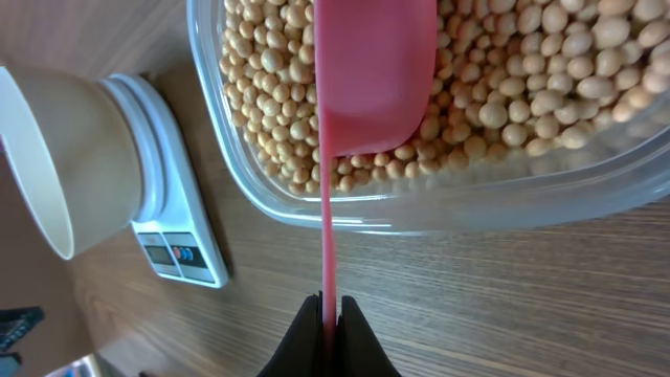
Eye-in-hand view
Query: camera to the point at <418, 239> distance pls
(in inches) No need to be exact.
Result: 7 inches
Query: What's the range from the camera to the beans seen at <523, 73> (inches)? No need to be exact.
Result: 4 inches
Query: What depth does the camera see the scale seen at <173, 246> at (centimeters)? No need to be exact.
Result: 35 centimeters
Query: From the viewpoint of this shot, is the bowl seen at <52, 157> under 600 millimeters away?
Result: Yes
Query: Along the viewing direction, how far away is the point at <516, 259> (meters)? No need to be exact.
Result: 0.15 meters
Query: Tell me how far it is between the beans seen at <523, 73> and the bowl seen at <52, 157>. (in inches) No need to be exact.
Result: 11 inches
